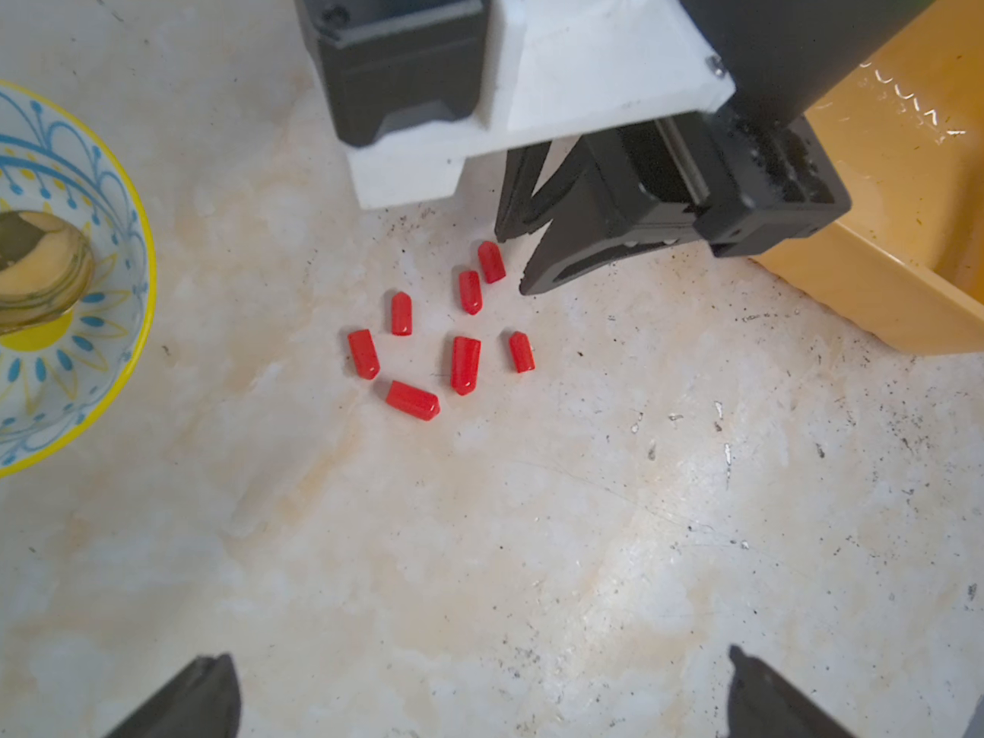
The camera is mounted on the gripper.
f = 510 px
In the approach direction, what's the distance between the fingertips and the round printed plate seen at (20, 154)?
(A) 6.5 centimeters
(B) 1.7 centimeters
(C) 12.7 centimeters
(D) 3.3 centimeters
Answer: C
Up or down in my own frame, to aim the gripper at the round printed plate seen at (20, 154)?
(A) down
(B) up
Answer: B
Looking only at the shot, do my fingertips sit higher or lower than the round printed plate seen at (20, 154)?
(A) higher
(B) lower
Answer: B
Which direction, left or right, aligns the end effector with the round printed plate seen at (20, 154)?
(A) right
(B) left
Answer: B
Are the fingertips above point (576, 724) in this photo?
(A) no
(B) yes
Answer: B
